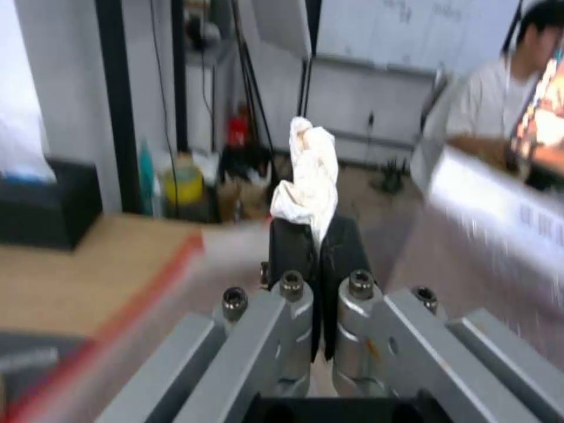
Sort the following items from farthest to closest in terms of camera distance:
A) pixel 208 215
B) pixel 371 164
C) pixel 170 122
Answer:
pixel 371 164
pixel 170 122
pixel 208 215

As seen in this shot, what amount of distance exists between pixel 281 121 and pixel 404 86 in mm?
1188

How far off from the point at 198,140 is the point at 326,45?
1.324m

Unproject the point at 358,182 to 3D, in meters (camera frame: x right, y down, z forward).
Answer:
(0.728, -0.221, 2.775)

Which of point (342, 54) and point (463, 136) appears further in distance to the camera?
point (342, 54)

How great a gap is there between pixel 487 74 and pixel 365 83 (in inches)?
49.08

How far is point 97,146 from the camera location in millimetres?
761

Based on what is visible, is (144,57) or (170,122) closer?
(144,57)

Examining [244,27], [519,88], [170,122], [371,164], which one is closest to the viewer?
[170,122]

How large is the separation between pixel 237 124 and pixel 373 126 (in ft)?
4.428

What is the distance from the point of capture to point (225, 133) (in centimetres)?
231.5

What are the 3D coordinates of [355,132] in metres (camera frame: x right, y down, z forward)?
(0.717, -0.605, 2.866)

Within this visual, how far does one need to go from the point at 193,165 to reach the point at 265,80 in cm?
175.2

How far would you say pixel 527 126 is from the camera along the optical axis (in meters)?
1.010

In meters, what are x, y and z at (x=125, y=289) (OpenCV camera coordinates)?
(-0.287, 0.105, 0.516)

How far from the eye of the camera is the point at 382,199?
2.621m

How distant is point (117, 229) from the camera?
2.033 feet

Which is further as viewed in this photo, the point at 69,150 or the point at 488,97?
the point at 488,97

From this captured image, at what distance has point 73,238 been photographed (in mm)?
555

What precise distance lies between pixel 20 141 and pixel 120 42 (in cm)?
24.6

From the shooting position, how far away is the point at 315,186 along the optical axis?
0.393 ft

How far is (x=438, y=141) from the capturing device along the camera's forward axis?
66.02 inches

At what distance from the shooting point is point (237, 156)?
229.3cm
